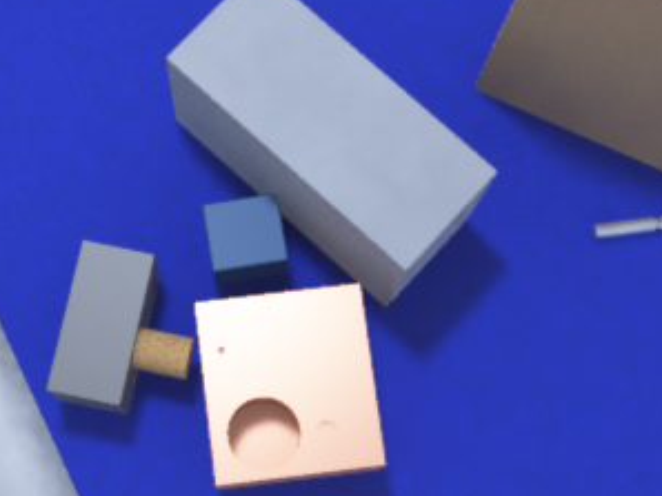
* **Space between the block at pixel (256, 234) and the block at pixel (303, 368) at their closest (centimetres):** 2.3
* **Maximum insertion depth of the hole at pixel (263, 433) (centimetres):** 4.1
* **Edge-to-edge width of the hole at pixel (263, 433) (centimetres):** 4.9
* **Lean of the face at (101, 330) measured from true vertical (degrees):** 90
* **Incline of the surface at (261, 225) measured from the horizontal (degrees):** 0
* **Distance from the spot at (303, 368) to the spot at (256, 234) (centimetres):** 10.1
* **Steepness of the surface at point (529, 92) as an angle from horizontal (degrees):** 90
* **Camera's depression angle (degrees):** 77
